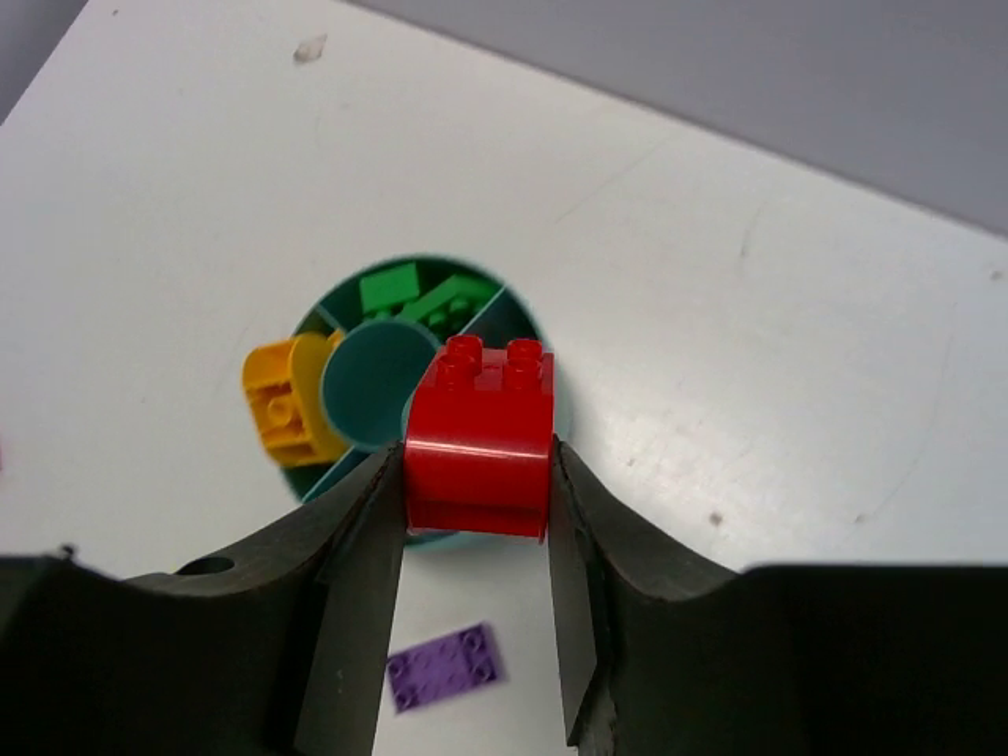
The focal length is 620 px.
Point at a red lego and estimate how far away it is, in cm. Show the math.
Pixel: (478, 460)
Edge pixels: (407, 430), (552, 440)
Span in the image = sqrt((552 - 407)^2 + (440 - 430)^2) = 145 px
True span ≈ 3.2 cm
Depth = focal length * true span / span in the image = 620 * 3.2 / 145 = 13.7 cm
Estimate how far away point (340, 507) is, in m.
0.100
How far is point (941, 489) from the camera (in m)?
0.319
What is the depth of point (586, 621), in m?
0.076
